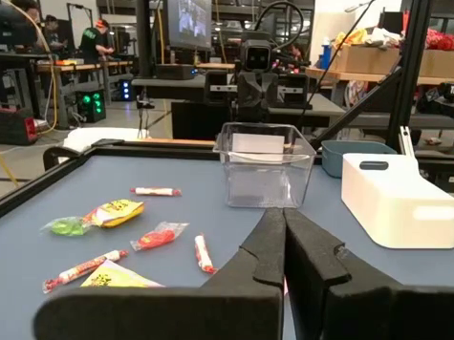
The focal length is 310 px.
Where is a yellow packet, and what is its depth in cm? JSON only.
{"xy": [116, 212], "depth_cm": 45.1}
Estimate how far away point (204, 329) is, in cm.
3.6
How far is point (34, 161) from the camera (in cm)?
308.4
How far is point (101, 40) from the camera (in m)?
4.85
